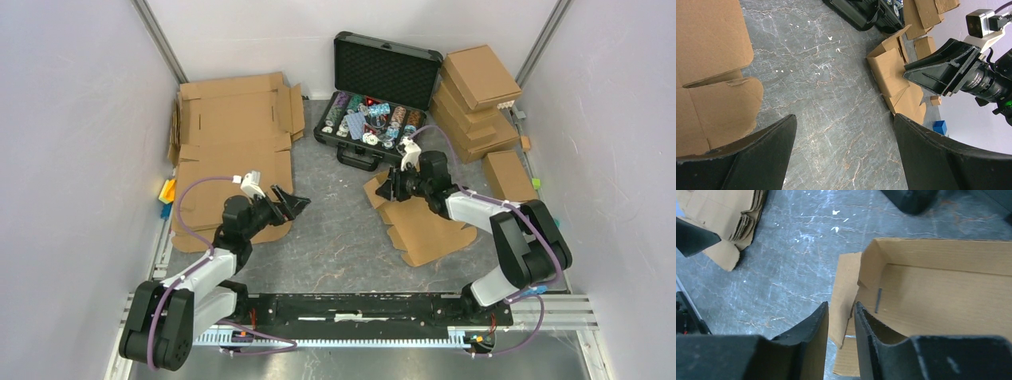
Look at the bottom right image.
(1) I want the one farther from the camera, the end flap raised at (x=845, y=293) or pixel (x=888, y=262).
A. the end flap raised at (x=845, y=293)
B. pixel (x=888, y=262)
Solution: B
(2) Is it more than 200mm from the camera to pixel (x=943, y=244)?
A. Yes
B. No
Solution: B
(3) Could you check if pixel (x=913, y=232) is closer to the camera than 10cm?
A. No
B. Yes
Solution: A
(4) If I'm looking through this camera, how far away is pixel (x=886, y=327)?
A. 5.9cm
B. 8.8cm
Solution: B
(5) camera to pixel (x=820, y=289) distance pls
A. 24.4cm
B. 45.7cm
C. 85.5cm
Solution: A
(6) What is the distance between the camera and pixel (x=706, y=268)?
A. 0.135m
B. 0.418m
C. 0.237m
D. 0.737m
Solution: B
